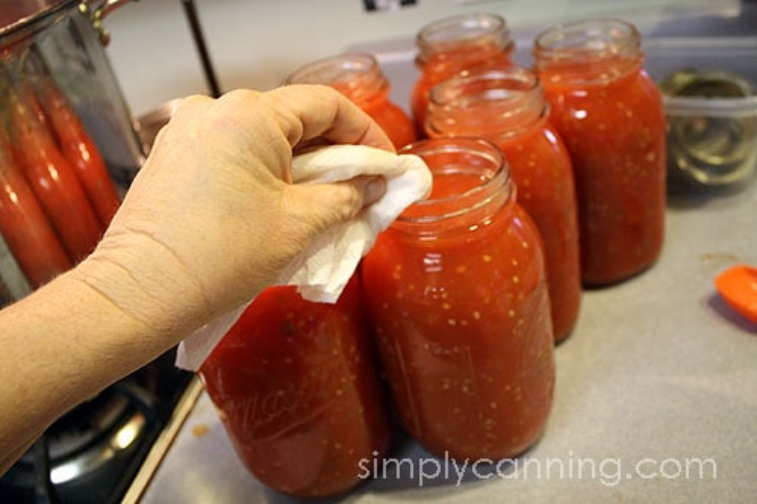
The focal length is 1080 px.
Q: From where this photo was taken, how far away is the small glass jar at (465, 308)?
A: 52.5 centimeters
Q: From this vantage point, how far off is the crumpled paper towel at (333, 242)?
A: 48.9 centimeters
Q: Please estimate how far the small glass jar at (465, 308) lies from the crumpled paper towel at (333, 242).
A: 7.9 centimeters
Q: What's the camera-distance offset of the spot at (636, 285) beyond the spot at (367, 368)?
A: 11.9 centimeters
